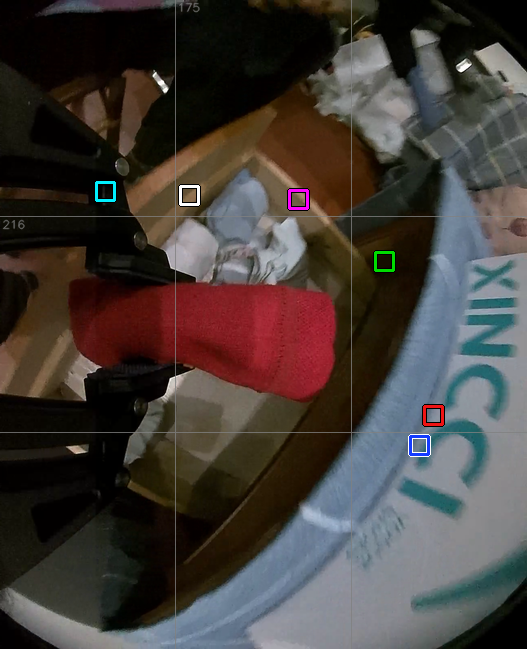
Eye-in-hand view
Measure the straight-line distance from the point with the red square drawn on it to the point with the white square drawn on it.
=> 10 inches
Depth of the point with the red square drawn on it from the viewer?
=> 4 inches
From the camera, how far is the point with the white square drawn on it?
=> 8 inches
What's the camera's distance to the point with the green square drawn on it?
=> 11 inches
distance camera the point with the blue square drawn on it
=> 4 inches
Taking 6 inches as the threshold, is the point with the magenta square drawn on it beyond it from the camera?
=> Yep
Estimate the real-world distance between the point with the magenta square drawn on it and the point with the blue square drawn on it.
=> 11 inches
